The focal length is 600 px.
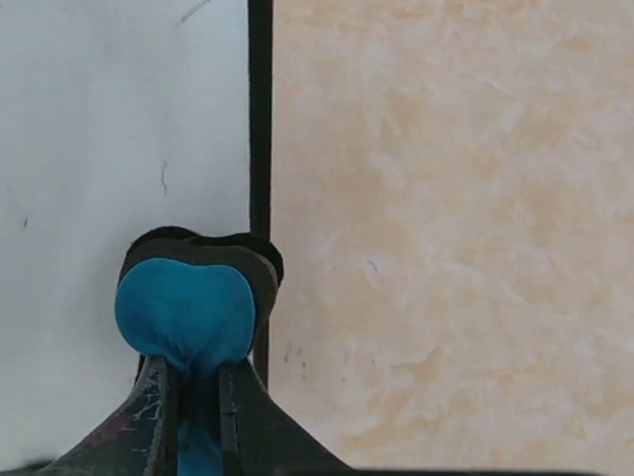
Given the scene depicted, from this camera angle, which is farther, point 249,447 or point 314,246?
point 314,246

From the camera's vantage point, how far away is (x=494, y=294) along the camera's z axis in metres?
0.33

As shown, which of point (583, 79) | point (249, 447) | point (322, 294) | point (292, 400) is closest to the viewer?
point (249, 447)

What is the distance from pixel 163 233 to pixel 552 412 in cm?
24.8

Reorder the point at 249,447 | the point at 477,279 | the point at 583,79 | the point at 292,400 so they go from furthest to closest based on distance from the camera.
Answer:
the point at 583,79 → the point at 477,279 → the point at 292,400 → the point at 249,447

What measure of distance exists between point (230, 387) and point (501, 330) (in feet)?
0.79

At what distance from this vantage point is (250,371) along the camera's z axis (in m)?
0.12

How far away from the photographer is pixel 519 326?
32.8cm

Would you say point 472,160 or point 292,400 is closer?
point 292,400

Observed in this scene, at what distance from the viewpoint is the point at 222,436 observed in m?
0.09

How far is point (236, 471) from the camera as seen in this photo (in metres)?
0.07

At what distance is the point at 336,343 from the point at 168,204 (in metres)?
0.16

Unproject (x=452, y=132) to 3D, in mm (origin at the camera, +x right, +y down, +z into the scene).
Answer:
(76, -60, 362)

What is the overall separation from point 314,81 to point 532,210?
14.2 centimetres

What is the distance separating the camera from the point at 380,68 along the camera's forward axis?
1.203 ft

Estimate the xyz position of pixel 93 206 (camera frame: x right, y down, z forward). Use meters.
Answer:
(-0.059, -0.009, 0.152)

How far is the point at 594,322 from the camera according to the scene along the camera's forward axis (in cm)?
34.0

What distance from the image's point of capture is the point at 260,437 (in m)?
0.09

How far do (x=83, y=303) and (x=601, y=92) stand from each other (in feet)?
1.15

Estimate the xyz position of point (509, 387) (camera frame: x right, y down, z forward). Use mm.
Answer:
(95, 76, 313)

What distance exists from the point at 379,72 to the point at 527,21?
0.362 feet

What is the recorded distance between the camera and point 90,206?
0.496 ft
